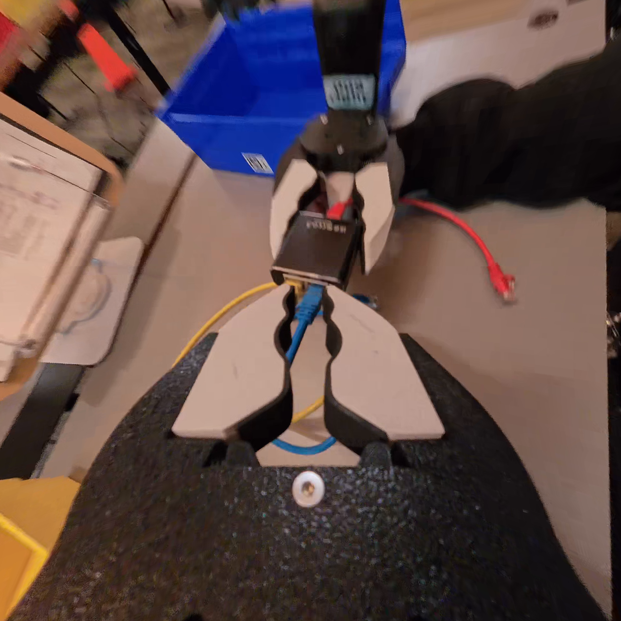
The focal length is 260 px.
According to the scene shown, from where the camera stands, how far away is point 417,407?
6.8 centimetres

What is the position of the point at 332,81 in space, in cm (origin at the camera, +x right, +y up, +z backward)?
(1.7, 17.8, -20.2)

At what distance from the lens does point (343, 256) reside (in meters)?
0.177

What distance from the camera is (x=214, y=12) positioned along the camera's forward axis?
246.6cm

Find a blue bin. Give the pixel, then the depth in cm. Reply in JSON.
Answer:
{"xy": [269, 101], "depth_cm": 48.2}

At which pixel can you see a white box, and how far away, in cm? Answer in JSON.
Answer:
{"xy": [37, 234], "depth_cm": 30.6}

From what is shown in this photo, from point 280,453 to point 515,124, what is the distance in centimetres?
38.2

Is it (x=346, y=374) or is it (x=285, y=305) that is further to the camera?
(x=285, y=305)

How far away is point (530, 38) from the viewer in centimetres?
34.9

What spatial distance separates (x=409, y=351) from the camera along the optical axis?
0.281 feet

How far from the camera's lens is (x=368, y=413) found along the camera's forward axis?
0.067 m

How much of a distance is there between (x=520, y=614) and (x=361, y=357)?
0.184ft

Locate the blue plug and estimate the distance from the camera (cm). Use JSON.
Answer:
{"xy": [309, 302], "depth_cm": 16.8}

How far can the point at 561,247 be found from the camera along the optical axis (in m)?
0.254

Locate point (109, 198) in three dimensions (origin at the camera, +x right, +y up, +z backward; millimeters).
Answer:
(-279, 156, -362)

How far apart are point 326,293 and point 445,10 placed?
60.4 centimetres

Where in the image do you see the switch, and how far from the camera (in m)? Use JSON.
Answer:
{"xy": [316, 245], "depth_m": 0.184}

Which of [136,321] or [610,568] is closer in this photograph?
[610,568]

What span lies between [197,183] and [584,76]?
1.639 ft

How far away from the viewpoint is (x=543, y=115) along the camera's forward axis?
22.6 centimetres

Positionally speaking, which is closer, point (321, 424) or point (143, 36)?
point (321, 424)
